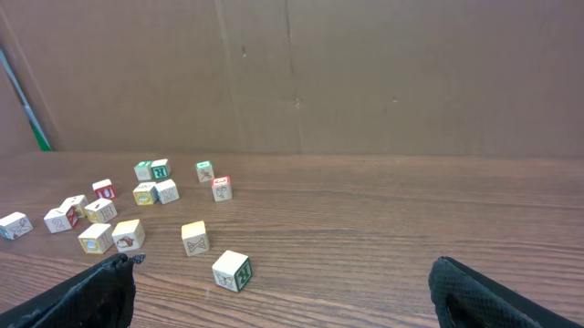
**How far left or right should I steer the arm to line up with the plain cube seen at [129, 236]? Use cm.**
22.0 centimetres left

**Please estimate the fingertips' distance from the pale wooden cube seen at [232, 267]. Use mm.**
Approx. 245 millimetres

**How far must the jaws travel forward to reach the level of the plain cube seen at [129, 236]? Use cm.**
Approx. 25.0 centimetres

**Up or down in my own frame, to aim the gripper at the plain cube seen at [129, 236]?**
Down

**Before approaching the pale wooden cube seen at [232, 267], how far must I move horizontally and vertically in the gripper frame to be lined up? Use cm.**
6.3 centimetres left; 16.4 centimetres down

